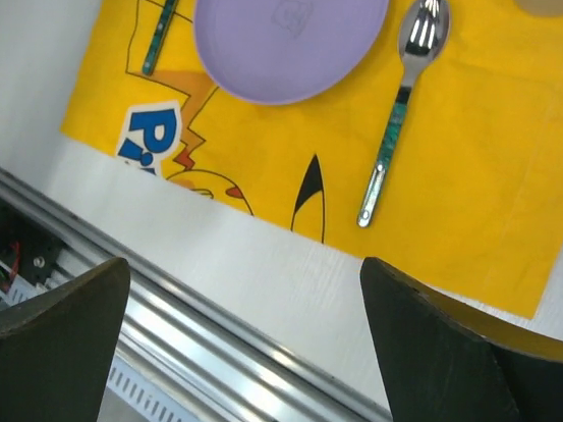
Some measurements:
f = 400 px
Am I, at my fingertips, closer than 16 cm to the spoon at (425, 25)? No.
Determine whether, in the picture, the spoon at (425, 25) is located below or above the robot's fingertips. Above.
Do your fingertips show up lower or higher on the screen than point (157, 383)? Higher.
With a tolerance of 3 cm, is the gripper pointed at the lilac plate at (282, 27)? No.
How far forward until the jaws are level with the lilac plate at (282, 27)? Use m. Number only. 0.325
